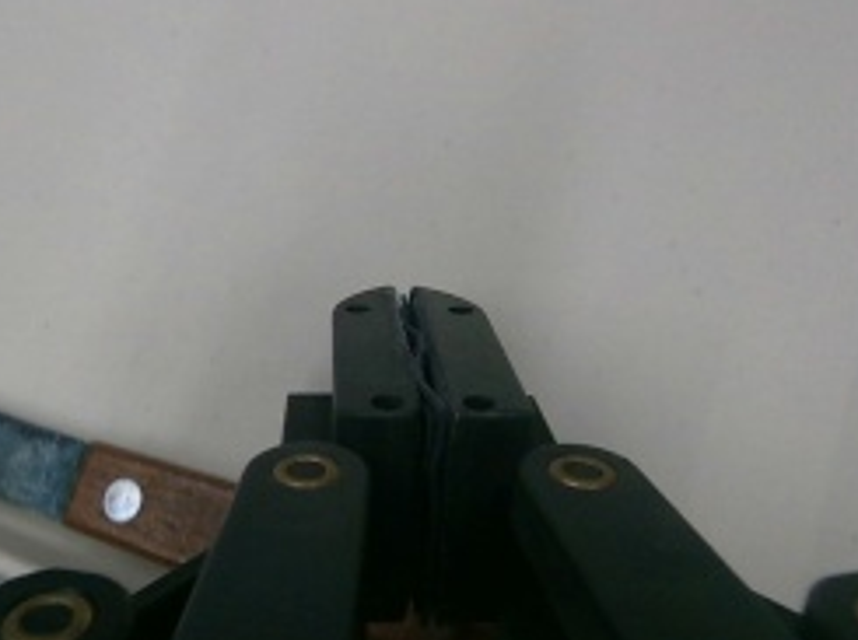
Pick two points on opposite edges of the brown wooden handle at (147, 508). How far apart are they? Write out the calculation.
Physical size ~ 1.2 cm
Edge pixels: (134, 549), (163, 463)
Size in pixels = sqrt((163 - 134)**2 + (549 - 463)**2) = 91 px
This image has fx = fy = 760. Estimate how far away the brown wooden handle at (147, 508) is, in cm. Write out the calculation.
Distance = focal length * physical size / size in pixels = 760 * 1.2 / 91 = 10.0 cm
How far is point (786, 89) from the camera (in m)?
0.114
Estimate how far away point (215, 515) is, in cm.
10.4
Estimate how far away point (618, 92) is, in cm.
11.9
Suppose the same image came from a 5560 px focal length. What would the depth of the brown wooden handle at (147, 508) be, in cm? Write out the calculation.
Distance = focal length * physical size / size in pixels = 5560 * 1.2 / 91 = 73.3 cm
